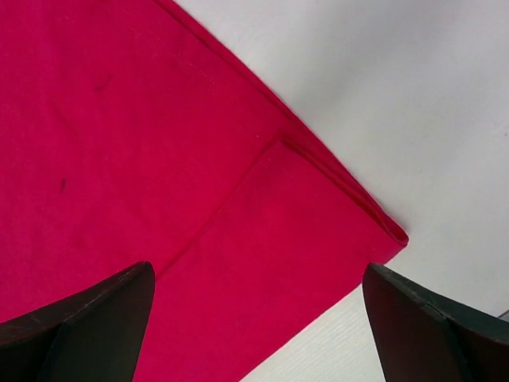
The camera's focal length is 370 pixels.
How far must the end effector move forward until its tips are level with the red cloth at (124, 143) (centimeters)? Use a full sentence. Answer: Measured along the approach axis, the fingertips are short of the red cloth at (124, 143) by 12.4 centimetres.
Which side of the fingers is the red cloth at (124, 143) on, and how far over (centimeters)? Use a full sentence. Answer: Measured left/right from the fingertips, the red cloth at (124, 143) sits 9.1 centimetres left.
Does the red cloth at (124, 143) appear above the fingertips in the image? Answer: Yes.
